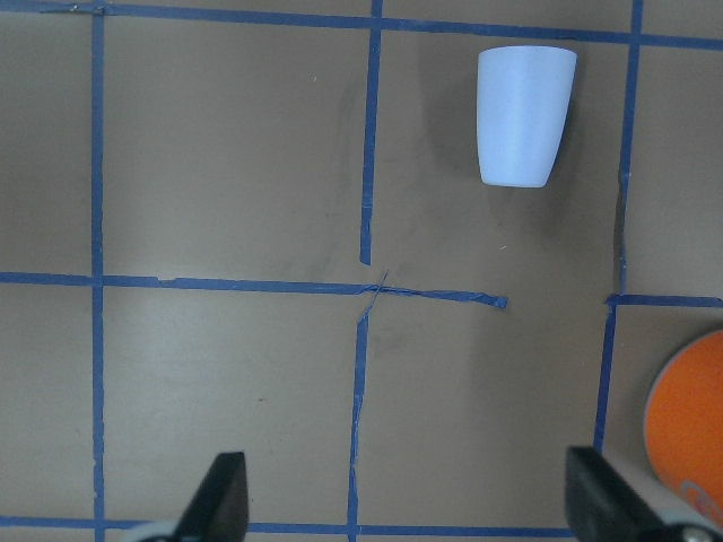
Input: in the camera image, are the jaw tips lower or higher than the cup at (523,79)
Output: Lower
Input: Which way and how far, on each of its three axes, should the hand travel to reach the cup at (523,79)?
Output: Right: 11 cm, then up: 18 cm, then forward: 27 cm
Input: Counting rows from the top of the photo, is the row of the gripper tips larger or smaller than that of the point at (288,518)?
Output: Smaller
